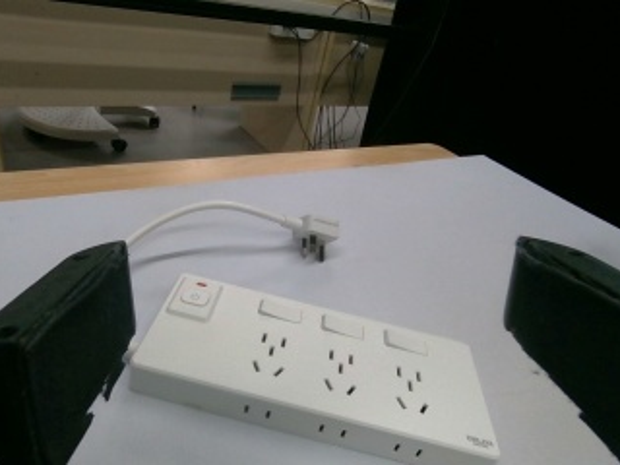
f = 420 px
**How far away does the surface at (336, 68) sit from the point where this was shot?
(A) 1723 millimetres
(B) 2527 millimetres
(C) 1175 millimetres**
A

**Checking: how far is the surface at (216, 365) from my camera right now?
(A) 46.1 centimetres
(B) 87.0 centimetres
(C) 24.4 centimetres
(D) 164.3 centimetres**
C

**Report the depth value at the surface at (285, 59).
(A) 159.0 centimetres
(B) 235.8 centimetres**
A

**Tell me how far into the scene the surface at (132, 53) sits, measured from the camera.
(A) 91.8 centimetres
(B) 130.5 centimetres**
B

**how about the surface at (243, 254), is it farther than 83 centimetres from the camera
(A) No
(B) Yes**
A

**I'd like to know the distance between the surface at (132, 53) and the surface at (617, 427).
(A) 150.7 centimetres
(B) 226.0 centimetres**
A

